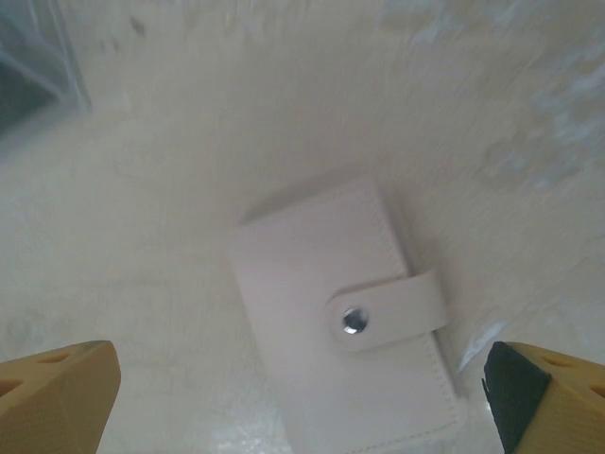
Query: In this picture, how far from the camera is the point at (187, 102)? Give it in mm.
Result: 195 mm.
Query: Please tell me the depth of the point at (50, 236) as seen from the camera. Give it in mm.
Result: 218 mm.
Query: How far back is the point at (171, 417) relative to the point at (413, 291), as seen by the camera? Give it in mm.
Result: 49 mm.
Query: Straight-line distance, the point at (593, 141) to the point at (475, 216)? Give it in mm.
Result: 52 mm.
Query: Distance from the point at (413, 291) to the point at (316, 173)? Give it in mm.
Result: 69 mm.
